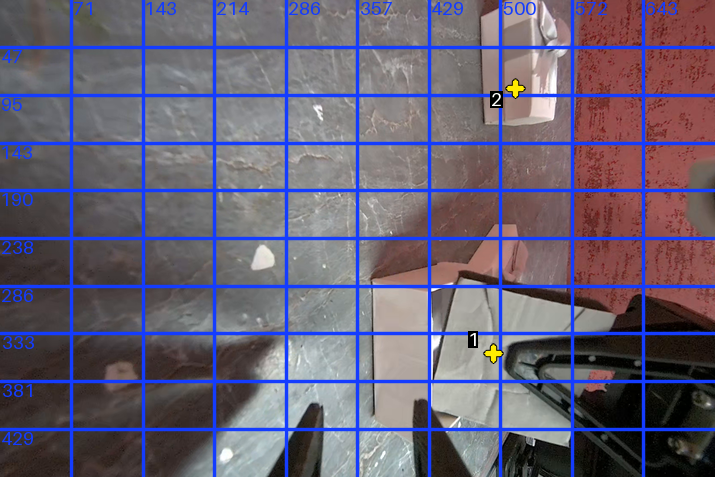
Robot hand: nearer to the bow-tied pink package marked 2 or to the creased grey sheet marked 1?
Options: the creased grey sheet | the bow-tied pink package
the creased grey sheet
